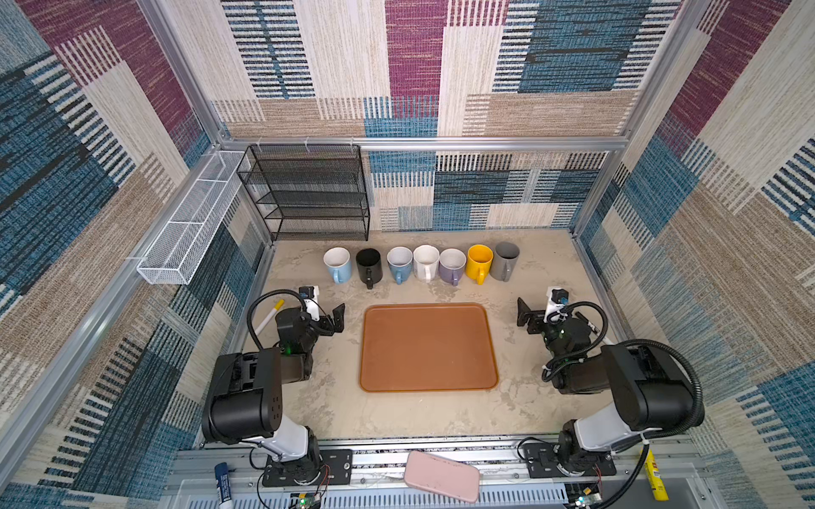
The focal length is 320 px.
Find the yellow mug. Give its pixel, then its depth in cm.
(479, 257), 107.7 cm
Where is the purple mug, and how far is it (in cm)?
(452, 263), 110.2 cm
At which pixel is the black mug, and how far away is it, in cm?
(369, 262), 102.6 cm
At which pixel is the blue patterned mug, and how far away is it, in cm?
(400, 259), 106.3 cm
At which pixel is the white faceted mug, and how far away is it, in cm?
(426, 258), 105.9 cm
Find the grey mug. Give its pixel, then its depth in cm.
(506, 254), 101.6 cm
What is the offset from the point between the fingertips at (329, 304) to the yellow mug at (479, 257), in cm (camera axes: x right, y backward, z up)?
47.0, -13.0, 14.2
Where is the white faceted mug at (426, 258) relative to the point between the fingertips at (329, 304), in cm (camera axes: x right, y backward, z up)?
29.1, -11.1, 13.8
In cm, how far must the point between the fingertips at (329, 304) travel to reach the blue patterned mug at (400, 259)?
26.9
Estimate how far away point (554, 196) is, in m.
1.16
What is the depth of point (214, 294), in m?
0.94
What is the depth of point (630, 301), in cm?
98.4
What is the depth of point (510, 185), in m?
1.12
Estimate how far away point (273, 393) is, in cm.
47.6
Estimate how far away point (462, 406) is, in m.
0.84
